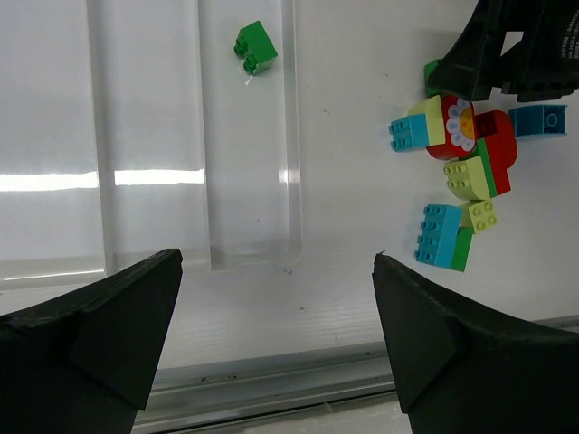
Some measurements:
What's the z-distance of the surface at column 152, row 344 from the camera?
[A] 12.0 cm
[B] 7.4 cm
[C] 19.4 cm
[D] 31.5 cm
[A]
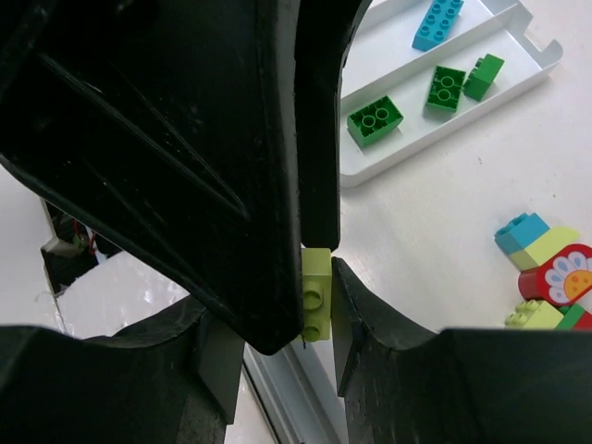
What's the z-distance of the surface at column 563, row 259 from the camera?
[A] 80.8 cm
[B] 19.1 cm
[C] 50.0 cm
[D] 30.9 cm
[D]
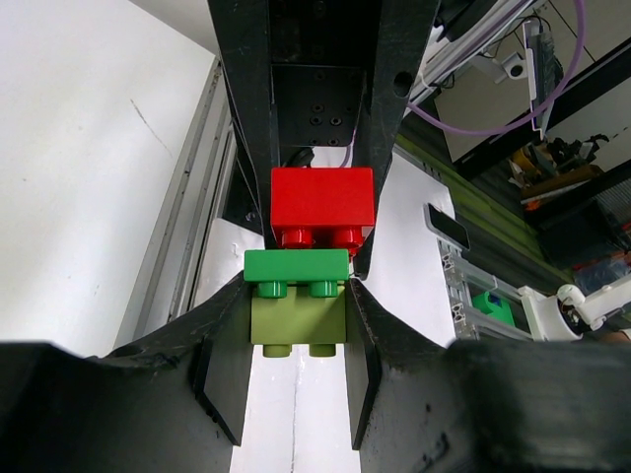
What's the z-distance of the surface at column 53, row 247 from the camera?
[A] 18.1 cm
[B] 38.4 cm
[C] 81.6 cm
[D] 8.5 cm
[B]
